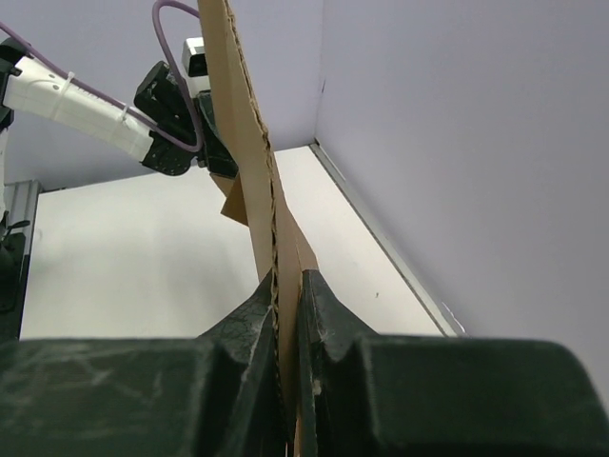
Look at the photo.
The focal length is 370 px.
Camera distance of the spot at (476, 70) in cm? Approximately 52.9 cm.
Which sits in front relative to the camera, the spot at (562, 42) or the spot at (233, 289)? The spot at (562, 42).
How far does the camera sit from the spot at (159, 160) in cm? Approximately 54.8 cm.
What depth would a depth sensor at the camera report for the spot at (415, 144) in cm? Approximately 70.0 cm.
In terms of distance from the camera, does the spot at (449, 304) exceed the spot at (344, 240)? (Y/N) N.
